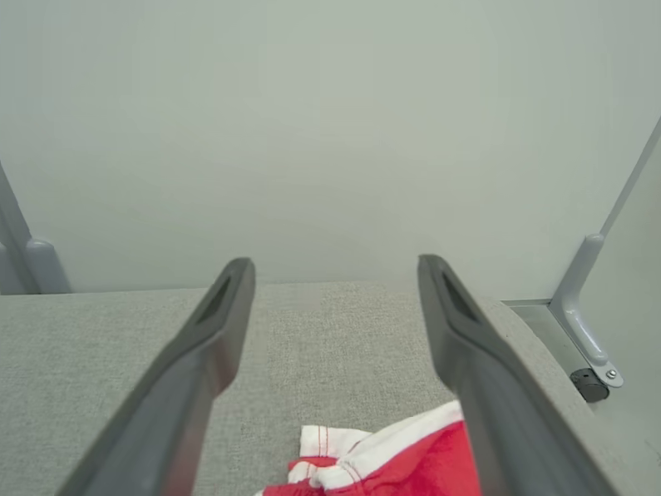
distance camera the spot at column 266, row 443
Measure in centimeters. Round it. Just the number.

26

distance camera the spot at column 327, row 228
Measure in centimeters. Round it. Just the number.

68

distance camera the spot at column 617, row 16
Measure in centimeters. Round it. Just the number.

55

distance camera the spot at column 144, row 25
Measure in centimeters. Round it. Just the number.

47

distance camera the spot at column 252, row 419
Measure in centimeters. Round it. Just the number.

27

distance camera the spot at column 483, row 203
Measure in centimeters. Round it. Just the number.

70

